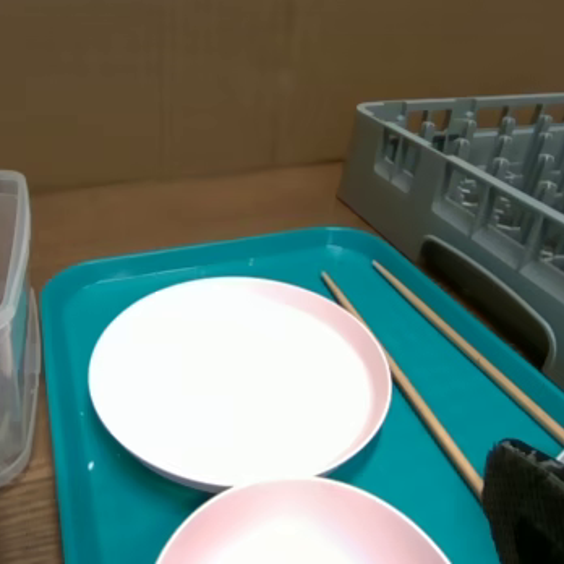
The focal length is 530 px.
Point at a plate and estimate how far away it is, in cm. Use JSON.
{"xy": [242, 383], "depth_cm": 34.0}
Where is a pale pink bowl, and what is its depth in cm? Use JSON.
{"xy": [292, 521], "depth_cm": 22.8}
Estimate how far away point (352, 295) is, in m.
0.437
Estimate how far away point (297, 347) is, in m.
0.370
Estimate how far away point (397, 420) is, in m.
0.325
